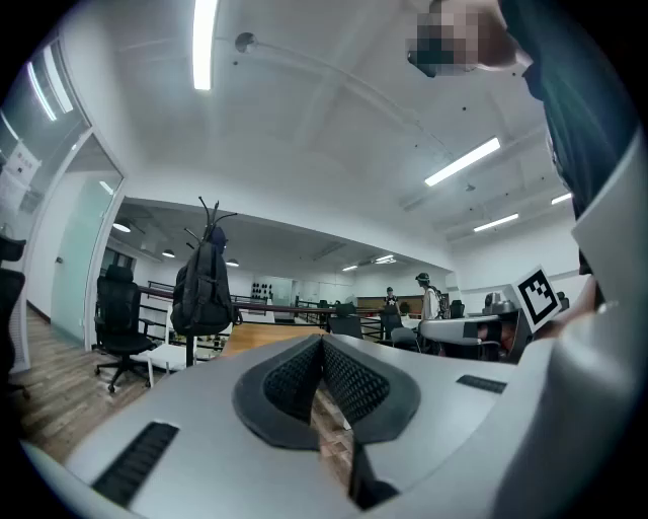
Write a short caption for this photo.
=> A fisheye view from a gripper shows a white-walled office with chairs, desks and ceiling lights.
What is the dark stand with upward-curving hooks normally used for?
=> Hanging coats and bags
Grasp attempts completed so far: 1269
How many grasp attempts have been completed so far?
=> 1269 grasp attempts
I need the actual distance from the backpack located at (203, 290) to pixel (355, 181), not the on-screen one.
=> 3.16 meters
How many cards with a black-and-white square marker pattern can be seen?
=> There is one card with a black-and-white marker pattern.
